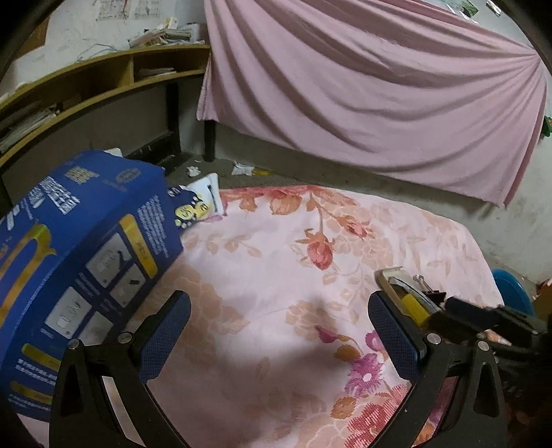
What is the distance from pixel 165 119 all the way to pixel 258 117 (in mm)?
644

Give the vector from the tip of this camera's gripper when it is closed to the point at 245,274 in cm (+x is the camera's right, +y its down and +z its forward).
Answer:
(-2.2, -0.5, 1.5)

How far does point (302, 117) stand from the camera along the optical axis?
2.678 feet

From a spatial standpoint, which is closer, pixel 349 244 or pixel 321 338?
pixel 321 338

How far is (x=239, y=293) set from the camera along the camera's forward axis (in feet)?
0.438

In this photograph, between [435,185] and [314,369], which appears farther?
[435,185]

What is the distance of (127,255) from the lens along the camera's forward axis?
9.4cm

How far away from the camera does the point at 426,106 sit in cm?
62.3

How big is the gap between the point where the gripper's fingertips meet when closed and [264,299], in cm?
1.2

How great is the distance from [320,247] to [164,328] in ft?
0.474

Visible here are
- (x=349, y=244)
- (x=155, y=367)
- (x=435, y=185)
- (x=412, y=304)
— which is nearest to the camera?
(x=155, y=367)

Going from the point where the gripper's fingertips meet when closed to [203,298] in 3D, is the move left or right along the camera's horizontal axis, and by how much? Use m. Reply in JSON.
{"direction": "left", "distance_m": 0.047}

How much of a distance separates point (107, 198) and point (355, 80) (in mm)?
950

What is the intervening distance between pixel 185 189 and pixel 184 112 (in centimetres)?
119.2

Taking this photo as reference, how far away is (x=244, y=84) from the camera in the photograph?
0.751 m

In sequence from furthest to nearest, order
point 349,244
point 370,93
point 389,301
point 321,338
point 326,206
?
1. point 370,93
2. point 326,206
3. point 349,244
4. point 321,338
5. point 389,301

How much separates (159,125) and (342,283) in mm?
1323

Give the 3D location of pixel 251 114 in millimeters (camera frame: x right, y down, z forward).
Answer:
(-116, -532, 851)

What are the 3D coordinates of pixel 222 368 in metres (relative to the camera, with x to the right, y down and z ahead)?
(-0.030, 0.076, 0.097)

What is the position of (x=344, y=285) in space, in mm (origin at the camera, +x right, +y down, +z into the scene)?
(54, 42, 159)

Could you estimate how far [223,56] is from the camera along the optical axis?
0.669 meters

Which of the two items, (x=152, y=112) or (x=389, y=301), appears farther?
(x=152, y=112)

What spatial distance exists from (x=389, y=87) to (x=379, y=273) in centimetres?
88.0

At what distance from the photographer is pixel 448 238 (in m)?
0.221

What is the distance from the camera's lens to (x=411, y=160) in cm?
78.4

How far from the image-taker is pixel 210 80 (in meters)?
0.761

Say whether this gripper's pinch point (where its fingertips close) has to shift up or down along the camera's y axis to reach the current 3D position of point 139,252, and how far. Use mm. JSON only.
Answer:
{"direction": "up", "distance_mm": 23}
